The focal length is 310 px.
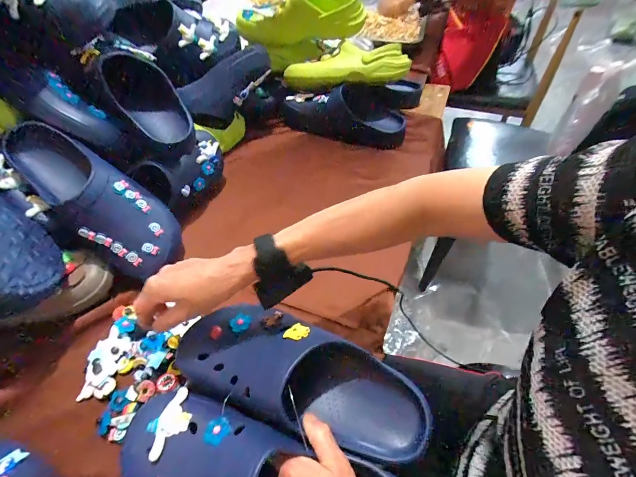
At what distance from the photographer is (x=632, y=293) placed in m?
0.185

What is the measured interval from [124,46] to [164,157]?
0.210 meters

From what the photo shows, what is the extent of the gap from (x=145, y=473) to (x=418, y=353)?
2.657ft

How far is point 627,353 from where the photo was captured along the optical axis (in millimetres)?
180

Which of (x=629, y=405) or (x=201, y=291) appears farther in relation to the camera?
(x=201, y=291)

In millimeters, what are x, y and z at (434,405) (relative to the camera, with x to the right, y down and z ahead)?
(176, 252, 463)

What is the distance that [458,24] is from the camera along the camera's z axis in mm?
1165

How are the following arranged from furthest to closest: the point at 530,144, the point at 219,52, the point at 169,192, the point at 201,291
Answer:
the point at 530,144
the point at 219,52
the point at 169,192
the point at 201,291

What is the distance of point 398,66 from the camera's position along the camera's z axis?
2.247 ft

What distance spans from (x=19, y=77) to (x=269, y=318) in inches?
20.74

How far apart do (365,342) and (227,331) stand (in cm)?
19.6

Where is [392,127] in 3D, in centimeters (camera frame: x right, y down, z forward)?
(18.5, -27.5, 76.3)

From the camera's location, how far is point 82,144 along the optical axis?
0.461 metres

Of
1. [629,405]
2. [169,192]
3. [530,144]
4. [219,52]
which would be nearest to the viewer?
[629,405]

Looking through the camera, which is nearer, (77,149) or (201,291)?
(201,291)

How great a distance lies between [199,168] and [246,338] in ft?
1.157

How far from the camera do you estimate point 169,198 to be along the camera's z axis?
21.36 inches

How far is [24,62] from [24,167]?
6.24 inches

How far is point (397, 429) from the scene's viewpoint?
335 mm

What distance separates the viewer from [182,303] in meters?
0.328

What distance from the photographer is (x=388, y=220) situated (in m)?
0.309

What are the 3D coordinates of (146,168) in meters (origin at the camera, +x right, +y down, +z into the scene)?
(-0.286, -0.117, 0.512)

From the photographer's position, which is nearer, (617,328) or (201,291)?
(617,328)
